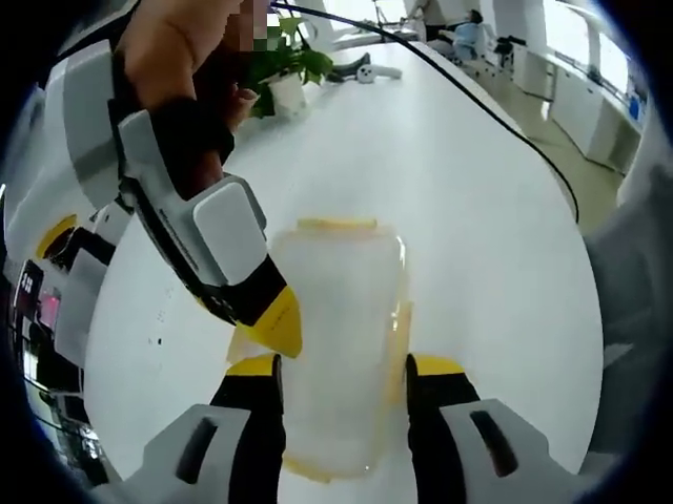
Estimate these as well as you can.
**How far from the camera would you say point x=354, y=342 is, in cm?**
Point x=354, y=342 appears at a camera distance of 19.0 cm.

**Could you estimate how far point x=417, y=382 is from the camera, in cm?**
Point x=417, y=382 has a depth from the camera of 7.5 cm.

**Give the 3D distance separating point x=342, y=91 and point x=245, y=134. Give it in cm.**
The 3D distance between point x=342, y=91 and point x=245, y=134 comes to 30.0 cm.

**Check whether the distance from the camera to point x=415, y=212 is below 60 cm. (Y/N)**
Y

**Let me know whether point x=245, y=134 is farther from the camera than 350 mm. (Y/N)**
Y

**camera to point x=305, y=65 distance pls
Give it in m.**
The depth of point x=305, y=65 is 0.391 m.

